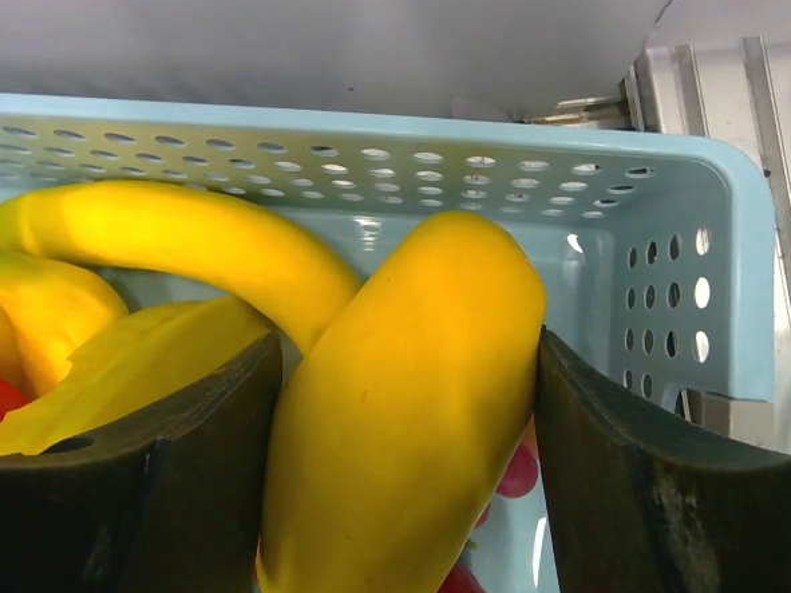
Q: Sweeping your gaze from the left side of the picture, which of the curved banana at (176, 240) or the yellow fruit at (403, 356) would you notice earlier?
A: the curved banana
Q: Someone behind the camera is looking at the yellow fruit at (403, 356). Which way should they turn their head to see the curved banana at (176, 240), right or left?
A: left
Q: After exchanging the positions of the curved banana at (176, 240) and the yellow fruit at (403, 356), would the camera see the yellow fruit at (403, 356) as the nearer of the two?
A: no
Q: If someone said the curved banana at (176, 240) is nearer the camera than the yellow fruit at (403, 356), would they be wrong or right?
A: wrong
